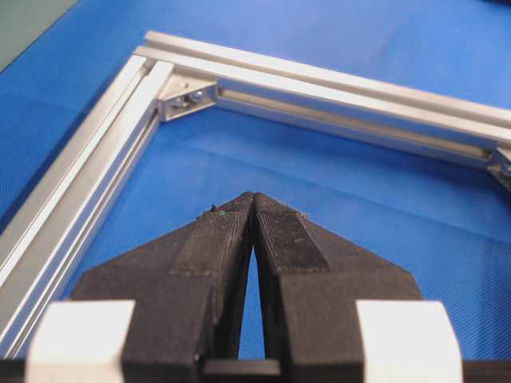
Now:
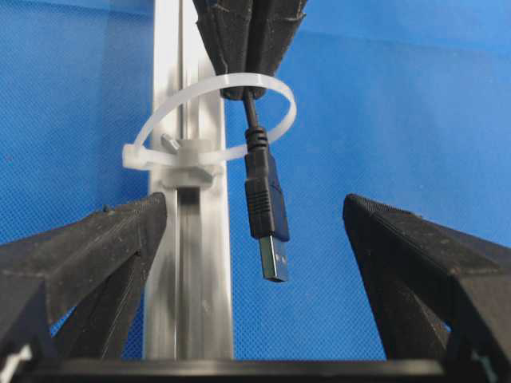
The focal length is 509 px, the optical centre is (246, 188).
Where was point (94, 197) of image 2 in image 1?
out of view
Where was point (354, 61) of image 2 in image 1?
out of view
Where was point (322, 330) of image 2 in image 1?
out of view
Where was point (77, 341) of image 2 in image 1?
on the gripper
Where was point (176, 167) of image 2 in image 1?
out of view
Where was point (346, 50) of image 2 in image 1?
out of view
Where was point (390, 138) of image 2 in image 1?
out of view
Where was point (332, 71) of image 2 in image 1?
out of view
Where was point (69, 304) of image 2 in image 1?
on the gripper
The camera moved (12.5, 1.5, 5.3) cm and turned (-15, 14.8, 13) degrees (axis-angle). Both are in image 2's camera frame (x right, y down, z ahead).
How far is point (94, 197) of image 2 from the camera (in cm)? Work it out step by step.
Same point in image 1: out of view, so can't triangulate
Estimated depth ≈ 20.9 cm
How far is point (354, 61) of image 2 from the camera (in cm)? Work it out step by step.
Same point in image 1: out of view, so can't triangulate
Estimated depth ≈ 26.5 cm
